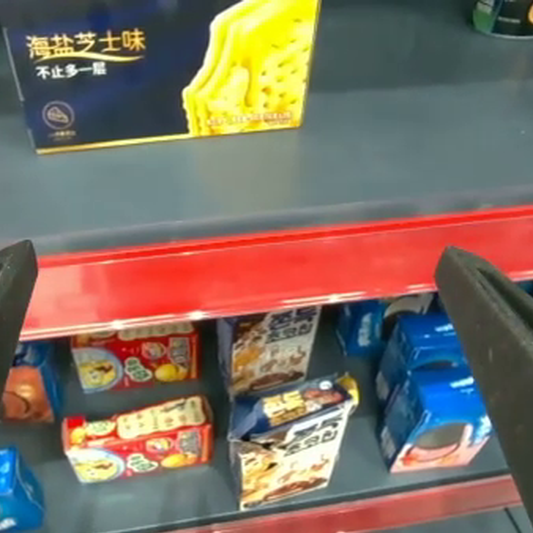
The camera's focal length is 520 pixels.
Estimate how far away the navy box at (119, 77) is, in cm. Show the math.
Actual size ~ 15.2 cm
Edge pixels: (14, 77), (309, 77)
Size in the image = 309 - 14 = 295 px
Depth = focal length * actual size / size in the image = 520 * 15.2 / 295 = 26.8 cm
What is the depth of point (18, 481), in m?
0.475
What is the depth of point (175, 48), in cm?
25.6
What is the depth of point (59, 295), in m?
0.236
